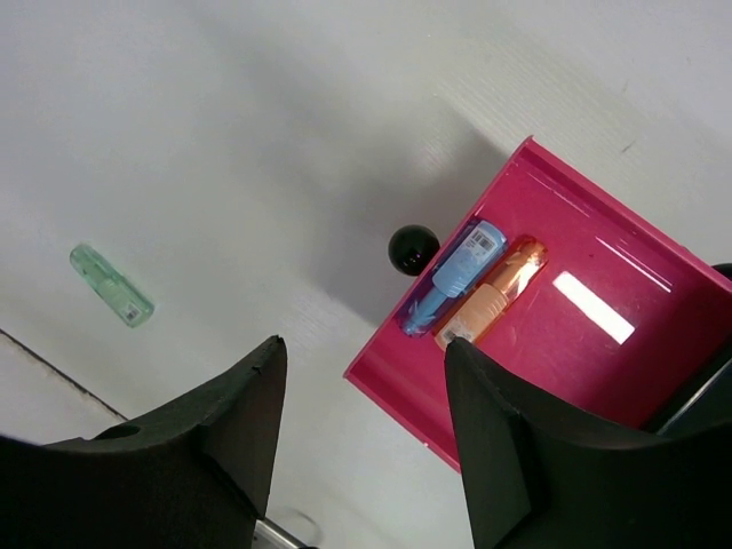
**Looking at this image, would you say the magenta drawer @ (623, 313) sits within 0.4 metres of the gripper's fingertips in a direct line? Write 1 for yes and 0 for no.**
1

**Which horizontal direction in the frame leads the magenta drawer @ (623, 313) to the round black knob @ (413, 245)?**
left

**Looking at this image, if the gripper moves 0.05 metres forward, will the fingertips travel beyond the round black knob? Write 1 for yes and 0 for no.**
0

